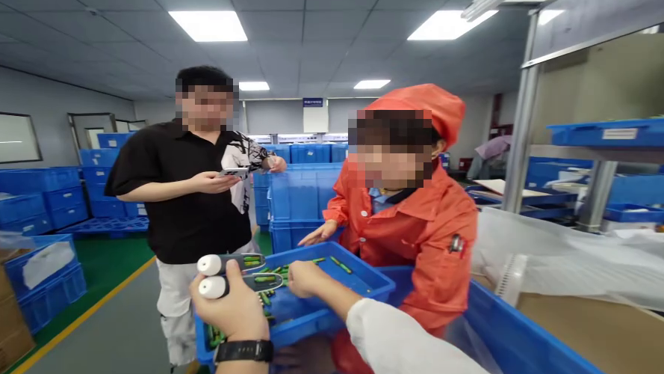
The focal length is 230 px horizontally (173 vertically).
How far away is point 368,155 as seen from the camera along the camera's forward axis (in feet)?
2.048

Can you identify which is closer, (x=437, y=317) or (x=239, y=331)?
(x=239, y=331)

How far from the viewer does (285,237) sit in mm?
1071

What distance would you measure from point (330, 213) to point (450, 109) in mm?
528

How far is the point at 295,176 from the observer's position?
967 millimetres

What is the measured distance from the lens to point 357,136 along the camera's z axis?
49.1 centimetres

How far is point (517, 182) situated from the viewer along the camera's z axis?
3.271ft

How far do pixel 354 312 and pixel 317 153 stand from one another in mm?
2210

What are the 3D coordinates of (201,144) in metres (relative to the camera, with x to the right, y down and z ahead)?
(-0.500, -0.217, 0.820)

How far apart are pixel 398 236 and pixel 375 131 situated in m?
0.343

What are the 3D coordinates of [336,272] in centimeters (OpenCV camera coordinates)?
(0.8, 30.2, 66.3)

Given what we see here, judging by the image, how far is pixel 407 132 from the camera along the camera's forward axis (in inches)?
17.59

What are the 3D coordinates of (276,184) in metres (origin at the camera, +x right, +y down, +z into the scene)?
(-0.240, -0.014, 0.971)

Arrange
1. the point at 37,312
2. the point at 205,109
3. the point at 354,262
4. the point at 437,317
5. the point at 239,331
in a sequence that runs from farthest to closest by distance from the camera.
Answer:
the point at 37,312 > the point at 205,109 > the point at 354,262 > the point at 437,317 > the point at 239,331

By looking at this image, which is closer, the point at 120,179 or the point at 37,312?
the point at 120,179

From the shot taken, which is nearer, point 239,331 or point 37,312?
point 239,331

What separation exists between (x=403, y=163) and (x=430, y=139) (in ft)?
0.482

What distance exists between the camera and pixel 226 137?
2.958 feet

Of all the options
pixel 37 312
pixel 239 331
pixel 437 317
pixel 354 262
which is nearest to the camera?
pixel 239 331

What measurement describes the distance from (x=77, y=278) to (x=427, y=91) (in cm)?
249.9

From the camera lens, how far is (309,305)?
0.525m

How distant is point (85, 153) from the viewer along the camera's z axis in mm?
2299

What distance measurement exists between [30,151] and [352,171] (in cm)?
507.2
